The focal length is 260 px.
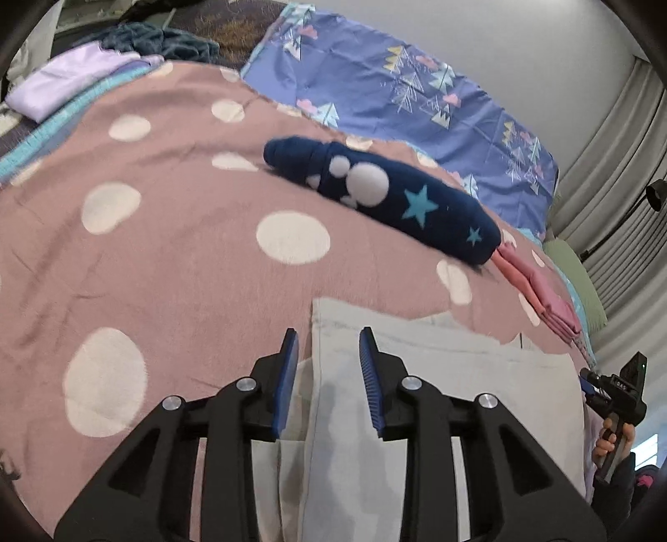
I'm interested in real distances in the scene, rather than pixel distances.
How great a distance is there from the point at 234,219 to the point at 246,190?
0.063 metres

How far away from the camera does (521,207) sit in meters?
0.909

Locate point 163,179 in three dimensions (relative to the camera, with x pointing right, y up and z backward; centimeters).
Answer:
(-18.5, 10.2, -23.0)

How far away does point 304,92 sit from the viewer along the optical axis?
0.680 metres

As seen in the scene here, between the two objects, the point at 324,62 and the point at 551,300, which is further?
the point at 324,62

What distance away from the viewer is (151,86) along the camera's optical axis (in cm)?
27.3

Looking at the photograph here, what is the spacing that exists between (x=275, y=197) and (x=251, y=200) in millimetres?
31

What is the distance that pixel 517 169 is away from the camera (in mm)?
870

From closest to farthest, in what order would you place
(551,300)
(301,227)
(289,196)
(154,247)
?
(154,247) < (301,227) < (289,196) < (551,300)

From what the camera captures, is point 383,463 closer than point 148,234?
Yes

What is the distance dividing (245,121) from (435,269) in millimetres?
405

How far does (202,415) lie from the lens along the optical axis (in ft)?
0.208

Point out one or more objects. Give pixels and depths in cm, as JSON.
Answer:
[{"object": "pale grey garment", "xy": [438, 375], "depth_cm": 18.1}, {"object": "rolled navy star-print garment", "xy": [383, 199], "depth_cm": 34.1}, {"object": "pink polka-dot bedspread", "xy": [167, 258], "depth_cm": 16.7}]

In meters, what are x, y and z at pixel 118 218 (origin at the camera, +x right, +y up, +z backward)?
(-0.195, 0.049, -0.175)

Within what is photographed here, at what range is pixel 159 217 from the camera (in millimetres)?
193

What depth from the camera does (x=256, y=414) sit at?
0.065m

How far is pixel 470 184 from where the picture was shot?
86.2 centimetres
